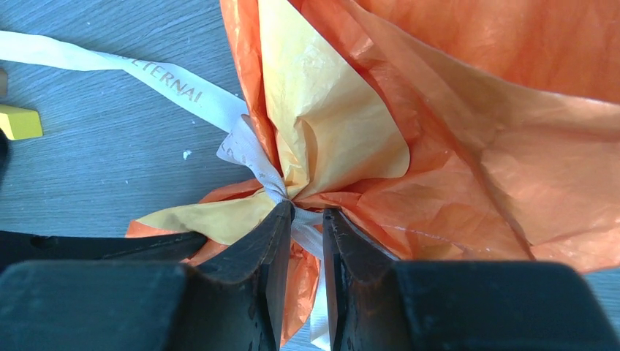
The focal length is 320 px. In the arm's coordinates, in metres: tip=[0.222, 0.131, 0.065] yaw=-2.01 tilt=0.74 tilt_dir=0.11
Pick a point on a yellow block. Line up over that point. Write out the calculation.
Yellow block: at (20, 121)
Spot straight below the gripper: (305, 212)
Offset right in the picture ≈ -0.319 m
Offset up in the picture ≈ 0.026 m
Picture right, in the arm's axes = (cos(yaw), sin(yaw)) = (cos(-2.01), sin(-2.01)) = (-0.425, -0.905)
Picture up, in the arm's axes = (-sin(yaw), cos(yaw)) = (0.905, -0.425)
Move = offset right * picture right + offset up * picture up = -0.319 * (-0.425, -0.905) + 0.026 * (0.905, -0.425) = (0.159, 0.278) m
New position = tip + move = (0.222, 0.131) + (0.159, 0.278) = (0.381, 0.409) m
Length of the move = sqrt(0.159^2 + 0.278^2) = 0.320 m
Lined up already (within 0.02 m)? 0.320 >= 0.02, so no
